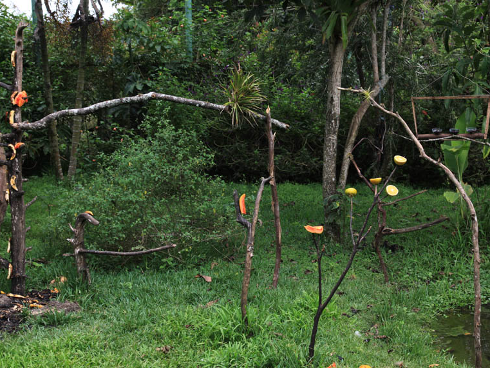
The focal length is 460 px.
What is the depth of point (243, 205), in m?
3.453
